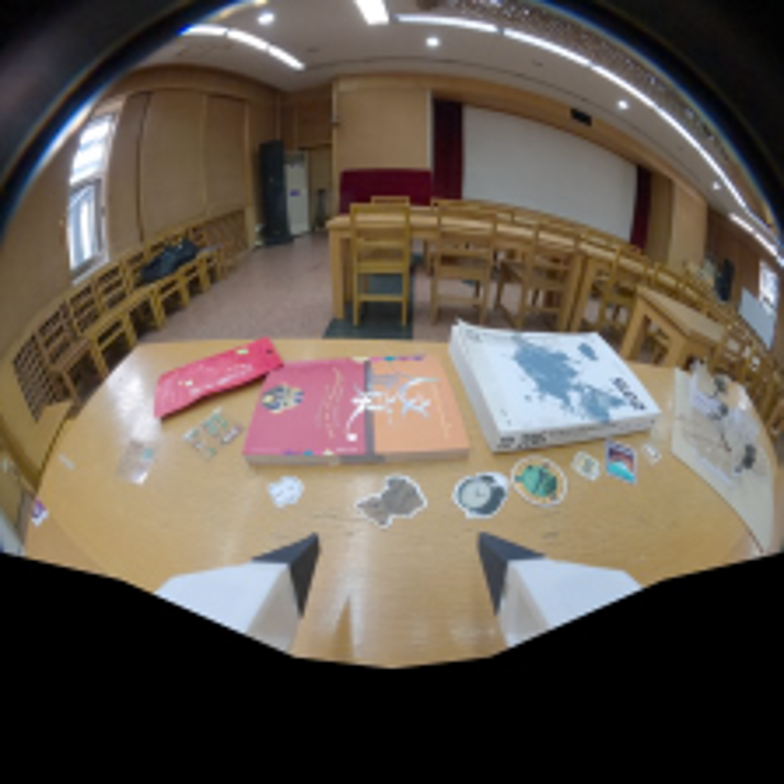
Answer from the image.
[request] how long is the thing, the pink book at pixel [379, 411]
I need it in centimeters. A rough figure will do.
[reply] 23 cm.
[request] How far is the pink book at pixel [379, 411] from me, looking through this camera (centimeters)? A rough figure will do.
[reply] 33 cm.
